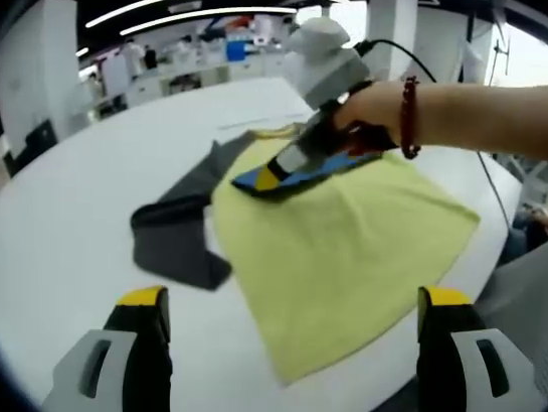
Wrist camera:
Give me the range from the camera to point (175, 86).
Looks like 375.6 centimeters.
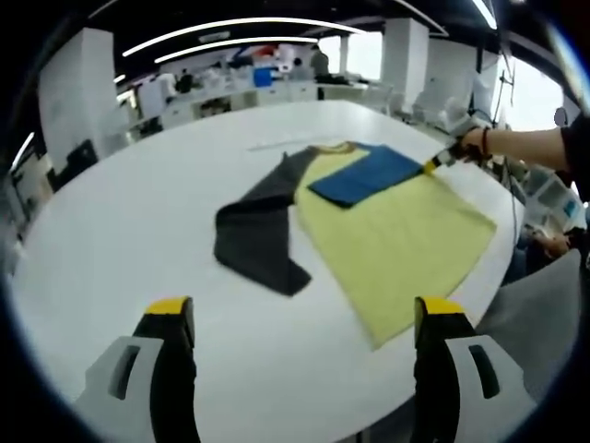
Give me the range from the camera to the yellow shirt @ (398, 247).
Looks like 25.1 centimeters.
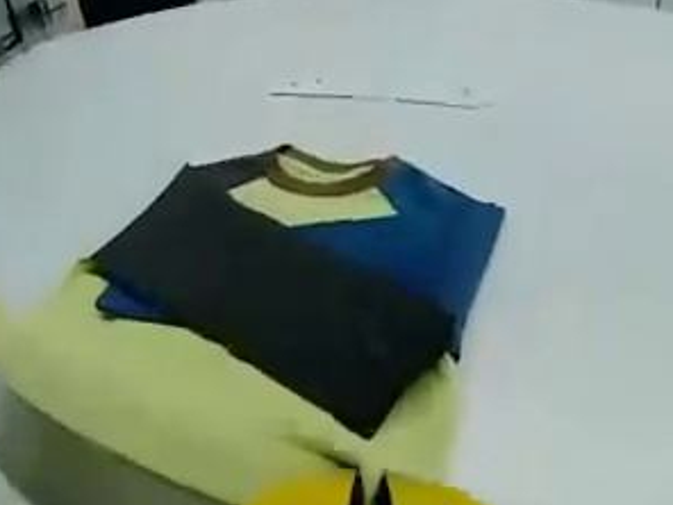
Give me the range from the camera to the garment @ (289, 283).
Looks like 34.6 centimeters.
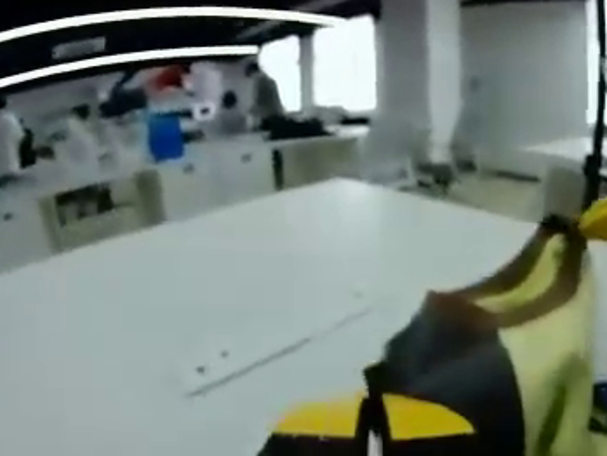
Give me the range from the camera to point (327, 47).
Looks like 546.1 centimeters.
